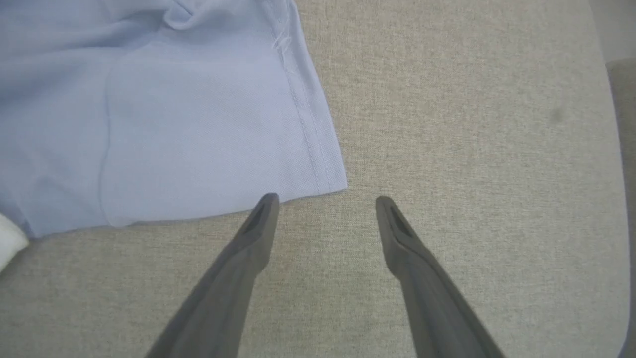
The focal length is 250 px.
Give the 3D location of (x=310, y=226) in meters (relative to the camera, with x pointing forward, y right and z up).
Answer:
(0.138, -0.004, -0.027)

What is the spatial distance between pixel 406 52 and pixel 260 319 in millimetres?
189

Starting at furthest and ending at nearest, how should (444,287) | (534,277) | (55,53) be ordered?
(534,277) > (55,53) > (444,287)

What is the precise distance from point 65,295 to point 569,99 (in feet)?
1.18

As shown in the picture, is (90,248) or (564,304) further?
(564,304)

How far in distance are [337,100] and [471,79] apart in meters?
0.10

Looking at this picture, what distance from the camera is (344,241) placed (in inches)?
5.51

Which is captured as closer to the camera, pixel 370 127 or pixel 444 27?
pixel 370 127

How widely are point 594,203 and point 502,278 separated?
99 millimetres

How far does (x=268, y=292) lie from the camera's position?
13.4cm

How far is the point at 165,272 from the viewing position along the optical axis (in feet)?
0.42

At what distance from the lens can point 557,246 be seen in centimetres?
16.0

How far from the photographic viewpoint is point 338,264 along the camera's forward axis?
0.14 m

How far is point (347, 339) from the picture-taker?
0.14 metres

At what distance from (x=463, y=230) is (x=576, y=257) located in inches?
3.61

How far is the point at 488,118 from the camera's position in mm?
166

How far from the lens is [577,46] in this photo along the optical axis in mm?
196

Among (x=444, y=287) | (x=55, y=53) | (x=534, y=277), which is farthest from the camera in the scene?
(x=534, y=277)

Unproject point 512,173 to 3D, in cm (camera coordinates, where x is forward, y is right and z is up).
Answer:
(16.2, 13.0, 0.4)

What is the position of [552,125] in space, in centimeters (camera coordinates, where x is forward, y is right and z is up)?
(17.5, 17.3, 4.0)

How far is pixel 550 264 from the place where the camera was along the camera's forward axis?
15.7 cm

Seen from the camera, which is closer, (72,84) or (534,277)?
(72,84)

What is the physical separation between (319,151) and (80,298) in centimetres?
15.3
